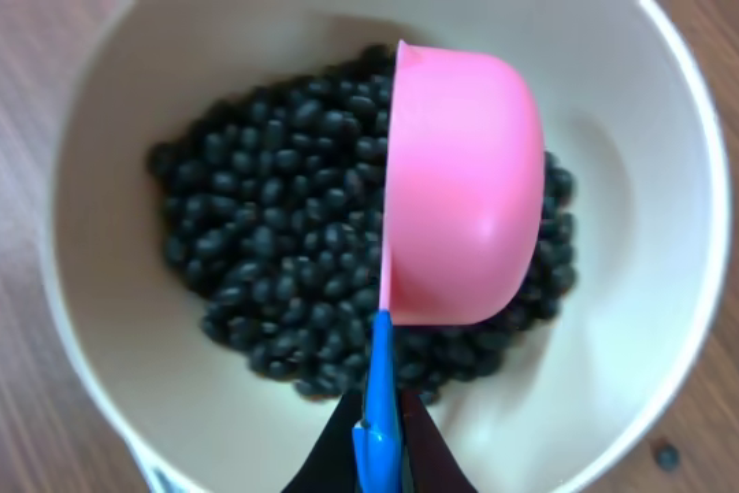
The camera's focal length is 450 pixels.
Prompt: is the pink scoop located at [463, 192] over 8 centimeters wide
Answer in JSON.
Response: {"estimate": false}

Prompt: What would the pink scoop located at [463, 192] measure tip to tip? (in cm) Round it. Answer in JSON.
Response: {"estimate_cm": 7}

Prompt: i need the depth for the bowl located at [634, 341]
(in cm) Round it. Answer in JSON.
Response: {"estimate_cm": 12}

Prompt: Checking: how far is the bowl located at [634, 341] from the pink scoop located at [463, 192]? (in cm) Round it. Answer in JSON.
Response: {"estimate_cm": 6}

